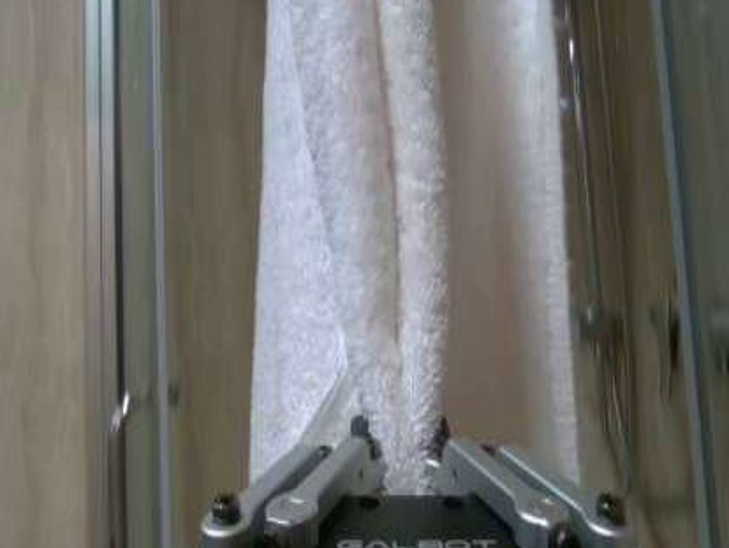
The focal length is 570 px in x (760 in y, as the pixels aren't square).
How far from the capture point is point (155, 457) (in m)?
0.629

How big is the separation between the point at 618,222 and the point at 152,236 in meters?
0.809

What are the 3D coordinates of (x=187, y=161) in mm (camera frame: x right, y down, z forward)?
(-341, -164, 1096)

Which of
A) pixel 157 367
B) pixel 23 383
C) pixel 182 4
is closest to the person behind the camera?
pixel 157 367

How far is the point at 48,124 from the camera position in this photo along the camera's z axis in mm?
1008

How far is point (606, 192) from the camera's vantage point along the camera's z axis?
1.057 m

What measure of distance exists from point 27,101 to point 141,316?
0.539 meters

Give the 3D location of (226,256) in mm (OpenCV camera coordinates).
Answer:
(-274, -28, 1134)

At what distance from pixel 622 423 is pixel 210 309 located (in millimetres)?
781

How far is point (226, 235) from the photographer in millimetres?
1137

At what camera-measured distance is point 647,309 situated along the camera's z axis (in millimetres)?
1002

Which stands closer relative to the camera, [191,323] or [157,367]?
[157,367]

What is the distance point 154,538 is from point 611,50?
0.955 m

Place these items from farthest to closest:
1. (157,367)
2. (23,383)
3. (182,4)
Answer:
1. (182,4)
2. (23,383)
3. (157,367)

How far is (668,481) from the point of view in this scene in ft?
3.181

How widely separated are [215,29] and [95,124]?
0.287m

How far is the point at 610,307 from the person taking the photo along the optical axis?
1048 mm

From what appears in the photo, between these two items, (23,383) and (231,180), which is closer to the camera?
(23,383)

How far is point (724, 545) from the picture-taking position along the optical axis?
462 millimetres

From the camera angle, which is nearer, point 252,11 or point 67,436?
point 67,436

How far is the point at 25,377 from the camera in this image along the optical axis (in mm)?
966

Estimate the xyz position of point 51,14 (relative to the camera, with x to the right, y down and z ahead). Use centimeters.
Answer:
(-56.6, -35.2, 102.2)

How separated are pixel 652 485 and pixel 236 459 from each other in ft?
2.463
